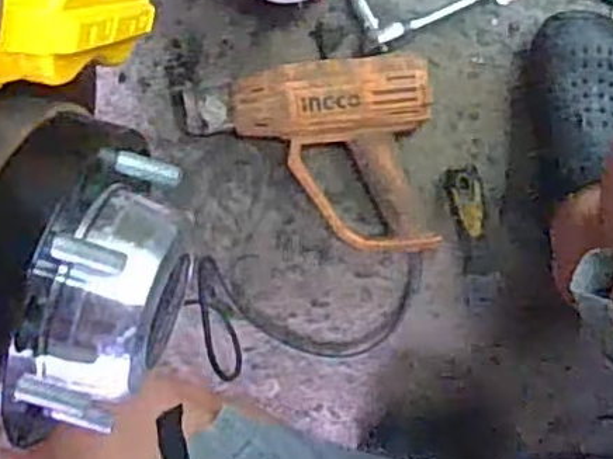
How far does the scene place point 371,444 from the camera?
868 millimetres

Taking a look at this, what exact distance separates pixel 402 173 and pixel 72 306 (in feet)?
1.524

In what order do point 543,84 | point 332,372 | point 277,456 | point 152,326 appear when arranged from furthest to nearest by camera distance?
point 332,372
point 543,84
point 277,456
point 152,326

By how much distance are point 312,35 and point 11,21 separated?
0.484 m

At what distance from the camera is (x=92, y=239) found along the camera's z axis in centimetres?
41.1

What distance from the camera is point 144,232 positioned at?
0.423m

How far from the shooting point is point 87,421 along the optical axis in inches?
17.97

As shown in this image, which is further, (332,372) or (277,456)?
(332,372)

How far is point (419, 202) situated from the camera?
824 millimetres

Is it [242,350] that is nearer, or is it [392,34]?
[392,34]

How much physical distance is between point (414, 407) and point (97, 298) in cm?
52.0

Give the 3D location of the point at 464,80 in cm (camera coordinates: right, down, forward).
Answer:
(15.7, -14.8, 81.6)

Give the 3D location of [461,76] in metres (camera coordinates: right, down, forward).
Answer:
(0.155, -0.152, 0.816)

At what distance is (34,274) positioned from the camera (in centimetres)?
39.5

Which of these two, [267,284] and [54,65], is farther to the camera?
[267,284]

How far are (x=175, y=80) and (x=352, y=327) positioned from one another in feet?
1.010

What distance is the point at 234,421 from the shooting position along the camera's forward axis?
0.647m

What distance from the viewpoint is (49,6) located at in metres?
0.354

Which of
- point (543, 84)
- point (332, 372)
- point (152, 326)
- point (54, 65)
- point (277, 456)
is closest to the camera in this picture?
point (54, 65)

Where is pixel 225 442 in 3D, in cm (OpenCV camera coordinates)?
(-5.8, 15.3, 62.7)

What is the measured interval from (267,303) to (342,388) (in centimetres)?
11.4

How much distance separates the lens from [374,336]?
861 millimetres

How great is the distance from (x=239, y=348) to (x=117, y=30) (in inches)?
20.37
